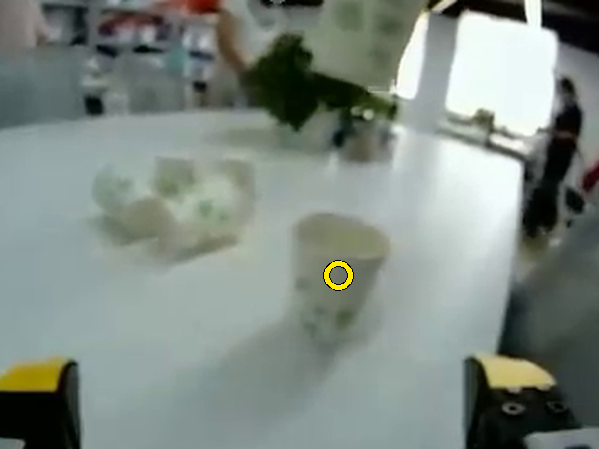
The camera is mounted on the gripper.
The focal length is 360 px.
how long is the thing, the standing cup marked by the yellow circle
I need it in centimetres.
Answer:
About 9.4 cm, I think.
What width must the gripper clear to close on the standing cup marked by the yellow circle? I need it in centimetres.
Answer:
About 5.8 cm.
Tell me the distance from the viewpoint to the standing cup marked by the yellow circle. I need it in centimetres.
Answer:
About 23.1 cm from the camera.
